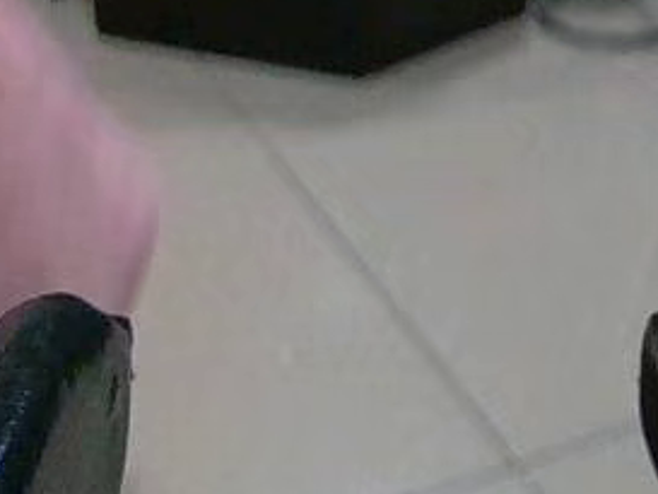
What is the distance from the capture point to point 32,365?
0.258 ft

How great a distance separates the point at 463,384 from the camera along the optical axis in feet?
2.737

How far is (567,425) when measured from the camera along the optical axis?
80.6cm

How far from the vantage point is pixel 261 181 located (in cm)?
103.9

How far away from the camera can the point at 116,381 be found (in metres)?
0.100

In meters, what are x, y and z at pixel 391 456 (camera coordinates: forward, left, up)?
(0.770, -0.049, -0.165)

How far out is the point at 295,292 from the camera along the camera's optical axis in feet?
2.975

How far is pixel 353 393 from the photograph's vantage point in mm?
816

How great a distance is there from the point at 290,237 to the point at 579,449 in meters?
0.346

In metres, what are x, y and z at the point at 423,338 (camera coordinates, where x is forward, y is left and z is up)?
(0.871, -0.083, -0.082)

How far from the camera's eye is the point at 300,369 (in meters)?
0.833

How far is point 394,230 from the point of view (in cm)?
98.6

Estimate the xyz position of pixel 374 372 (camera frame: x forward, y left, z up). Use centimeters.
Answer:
(83.7, -3.9, -10.7)
